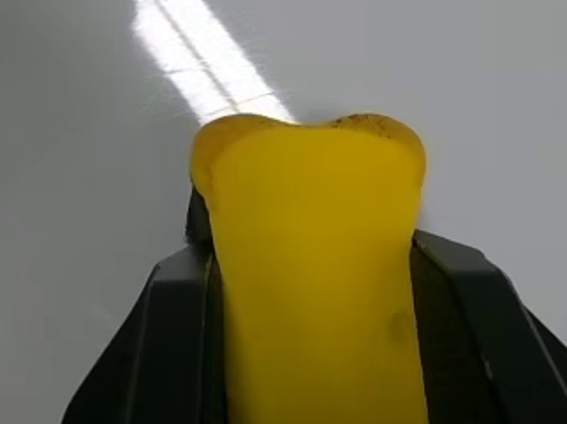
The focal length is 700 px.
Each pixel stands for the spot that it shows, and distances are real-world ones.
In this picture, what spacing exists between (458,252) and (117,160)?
6.8cm

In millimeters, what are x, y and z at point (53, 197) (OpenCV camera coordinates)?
(-42, -3, 126)

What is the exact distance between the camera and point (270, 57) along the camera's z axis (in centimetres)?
13.7

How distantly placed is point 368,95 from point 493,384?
0.079 meters

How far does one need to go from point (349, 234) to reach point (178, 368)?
0.113ft

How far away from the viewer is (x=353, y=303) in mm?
92

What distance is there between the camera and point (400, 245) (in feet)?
0.315

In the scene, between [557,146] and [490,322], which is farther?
[557,146]

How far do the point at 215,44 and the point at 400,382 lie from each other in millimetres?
78

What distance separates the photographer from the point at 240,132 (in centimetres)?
9.7

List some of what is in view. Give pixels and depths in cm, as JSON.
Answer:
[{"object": "eraser", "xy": [310, 359], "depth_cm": 8.8}]

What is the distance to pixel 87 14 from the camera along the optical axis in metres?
0.136

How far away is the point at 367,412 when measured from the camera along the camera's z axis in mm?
87

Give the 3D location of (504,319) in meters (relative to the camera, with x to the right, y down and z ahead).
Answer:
(0.024, 0.011, 0.076)

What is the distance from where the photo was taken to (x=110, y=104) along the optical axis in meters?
0.132

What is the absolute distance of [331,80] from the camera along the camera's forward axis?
137 millimetres

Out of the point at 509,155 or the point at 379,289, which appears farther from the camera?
the point at 509,155
